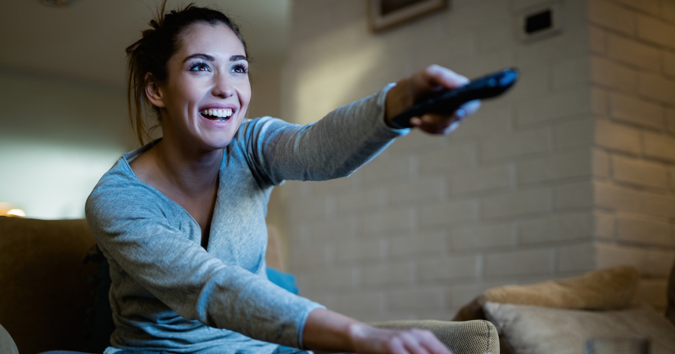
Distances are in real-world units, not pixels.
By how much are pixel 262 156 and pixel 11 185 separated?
15.6ft

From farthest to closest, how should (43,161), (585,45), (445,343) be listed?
1. (43,161)
2. (585,45)
3. (445,343)

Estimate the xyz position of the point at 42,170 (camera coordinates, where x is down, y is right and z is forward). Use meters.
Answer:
(-0.05, -2.48, 5.38)

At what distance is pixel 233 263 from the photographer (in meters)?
1.13

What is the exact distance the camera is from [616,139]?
6.24 ft

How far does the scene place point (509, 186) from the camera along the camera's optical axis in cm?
201

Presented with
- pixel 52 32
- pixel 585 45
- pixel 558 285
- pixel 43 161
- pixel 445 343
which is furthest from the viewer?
pixel 43 161

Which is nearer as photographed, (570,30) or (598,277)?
(598,277)

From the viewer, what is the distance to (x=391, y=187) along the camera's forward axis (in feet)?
7.80

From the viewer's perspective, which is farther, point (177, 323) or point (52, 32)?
point (52, 32)

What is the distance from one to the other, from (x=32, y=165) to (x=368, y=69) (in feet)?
12.8

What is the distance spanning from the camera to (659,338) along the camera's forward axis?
5.04 feet

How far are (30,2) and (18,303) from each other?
3136mm

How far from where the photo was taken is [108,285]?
51.9 inches

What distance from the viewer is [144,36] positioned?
1.19 metres

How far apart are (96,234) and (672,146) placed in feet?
5.83

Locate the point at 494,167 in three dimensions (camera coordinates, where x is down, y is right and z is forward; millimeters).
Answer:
(-30, 504, 2059)

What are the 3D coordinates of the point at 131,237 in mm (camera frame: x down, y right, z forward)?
(89, -304, 942)

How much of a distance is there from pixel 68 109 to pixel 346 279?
13.1ft

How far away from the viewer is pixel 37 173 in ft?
17.6

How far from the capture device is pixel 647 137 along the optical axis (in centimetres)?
198

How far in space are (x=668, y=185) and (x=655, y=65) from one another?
39 centimetres
